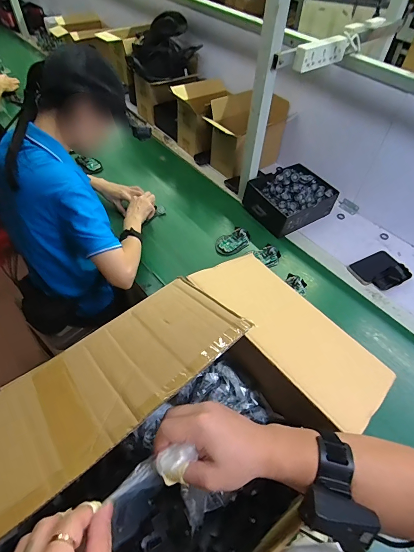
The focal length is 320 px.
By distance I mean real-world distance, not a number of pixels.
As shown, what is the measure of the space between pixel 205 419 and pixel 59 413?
0.18 meters

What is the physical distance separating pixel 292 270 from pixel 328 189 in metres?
0.32

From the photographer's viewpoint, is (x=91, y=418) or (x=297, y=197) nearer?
(x=91, y=418)

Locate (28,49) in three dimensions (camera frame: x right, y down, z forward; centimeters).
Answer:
(-98.7, -125.3, 178.9)

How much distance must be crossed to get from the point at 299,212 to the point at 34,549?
3.042ft

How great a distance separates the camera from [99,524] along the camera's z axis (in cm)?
29.3

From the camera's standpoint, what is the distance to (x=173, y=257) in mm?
915

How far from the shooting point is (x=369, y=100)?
35.52 inches

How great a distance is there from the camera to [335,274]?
0.90m

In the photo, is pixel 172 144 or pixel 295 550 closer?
pixel 295 550

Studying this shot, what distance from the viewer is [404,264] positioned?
898mm

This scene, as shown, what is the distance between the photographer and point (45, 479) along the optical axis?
32.9cm

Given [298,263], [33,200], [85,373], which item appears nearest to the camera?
[85,373]

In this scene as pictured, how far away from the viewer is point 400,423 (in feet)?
2.20

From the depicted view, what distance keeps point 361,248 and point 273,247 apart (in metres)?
0.28

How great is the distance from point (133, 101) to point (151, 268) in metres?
0.96

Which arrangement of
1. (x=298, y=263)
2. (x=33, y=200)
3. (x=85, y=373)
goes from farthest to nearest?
(x=298, y=263) > (x=33, y=200) > (x=85, y=373)

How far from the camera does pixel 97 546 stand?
28.0 cm

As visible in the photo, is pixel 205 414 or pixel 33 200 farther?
pixel 33 200

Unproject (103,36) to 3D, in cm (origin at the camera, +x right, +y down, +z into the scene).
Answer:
(-40.6, -93.4, 126.0)

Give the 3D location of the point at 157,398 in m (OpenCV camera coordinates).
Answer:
(-0.058, 0.143, 0.375)

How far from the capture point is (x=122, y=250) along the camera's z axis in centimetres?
75.0

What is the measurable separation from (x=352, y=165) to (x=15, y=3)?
206.4cm
